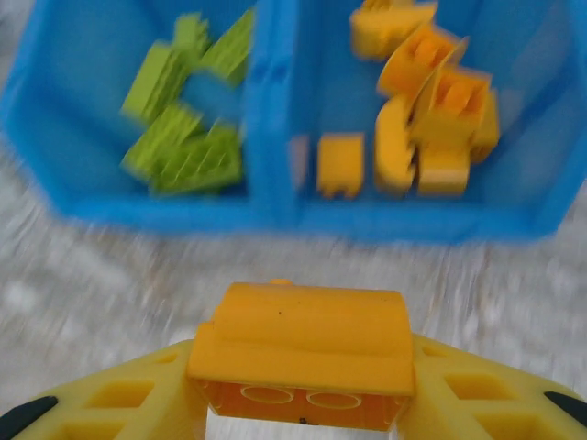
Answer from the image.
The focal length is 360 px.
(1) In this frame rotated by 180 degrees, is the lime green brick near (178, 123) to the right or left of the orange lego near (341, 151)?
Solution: right
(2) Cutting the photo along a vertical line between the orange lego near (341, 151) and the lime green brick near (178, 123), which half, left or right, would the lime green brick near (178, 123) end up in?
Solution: left
